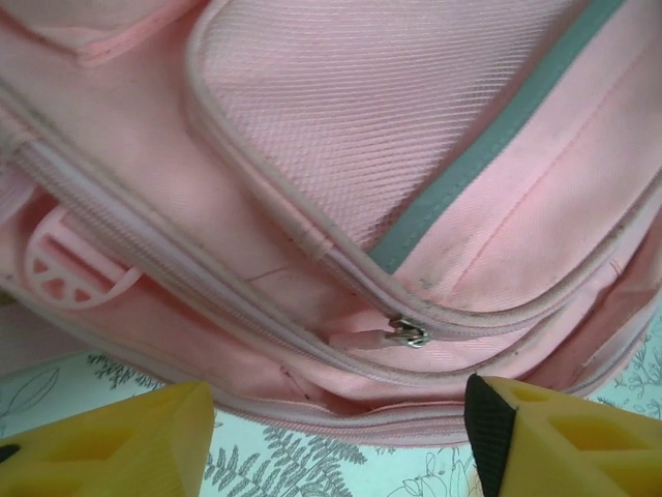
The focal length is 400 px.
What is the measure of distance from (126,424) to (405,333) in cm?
6.9

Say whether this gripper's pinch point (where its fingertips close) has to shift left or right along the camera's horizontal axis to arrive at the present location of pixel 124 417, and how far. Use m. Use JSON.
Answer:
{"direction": "left", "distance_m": 0.040}

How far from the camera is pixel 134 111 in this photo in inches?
4.17

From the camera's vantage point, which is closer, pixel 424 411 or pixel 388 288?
pixel 388 288

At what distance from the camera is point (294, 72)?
0.387ft

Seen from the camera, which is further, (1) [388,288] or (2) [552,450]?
(1) [388,288]

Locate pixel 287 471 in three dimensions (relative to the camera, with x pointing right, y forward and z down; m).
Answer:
(-0.022, 0.186, 0.103)

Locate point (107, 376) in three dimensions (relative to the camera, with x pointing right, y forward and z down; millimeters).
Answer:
(-96, 168, 53)

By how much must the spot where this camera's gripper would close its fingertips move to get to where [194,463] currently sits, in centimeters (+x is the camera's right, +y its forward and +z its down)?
(-3.1, -1.1, 1.0)

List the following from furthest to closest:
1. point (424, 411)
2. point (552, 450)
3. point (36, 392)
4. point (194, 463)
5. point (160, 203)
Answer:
point (36, 392)
point (424, 411)
point (160, 203)
point (194, 463)
point (552, 450)

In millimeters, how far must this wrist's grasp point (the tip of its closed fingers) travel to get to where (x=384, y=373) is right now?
30

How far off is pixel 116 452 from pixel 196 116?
0.268 feet

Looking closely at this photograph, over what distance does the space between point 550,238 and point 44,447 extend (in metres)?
0.14

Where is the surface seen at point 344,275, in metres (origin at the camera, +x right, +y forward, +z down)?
(0.003, 0.110, 0.007)

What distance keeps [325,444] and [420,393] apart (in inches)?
3.33

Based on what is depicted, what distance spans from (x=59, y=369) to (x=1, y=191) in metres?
0.08

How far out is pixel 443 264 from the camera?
0.384 ft

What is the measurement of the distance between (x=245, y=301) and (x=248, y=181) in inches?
1.27

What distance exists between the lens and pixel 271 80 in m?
0.12

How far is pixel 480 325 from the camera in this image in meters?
0.12

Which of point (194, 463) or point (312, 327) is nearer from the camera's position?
point (194, 463)

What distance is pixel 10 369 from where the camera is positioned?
155mm

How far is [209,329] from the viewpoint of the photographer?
4.84 inches

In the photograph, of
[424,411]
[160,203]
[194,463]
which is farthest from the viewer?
[424,411]

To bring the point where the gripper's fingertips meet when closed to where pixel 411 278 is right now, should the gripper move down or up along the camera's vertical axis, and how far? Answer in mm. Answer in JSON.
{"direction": "up", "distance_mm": 26}

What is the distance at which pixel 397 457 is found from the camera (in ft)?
0.68

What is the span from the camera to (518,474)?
0.07m
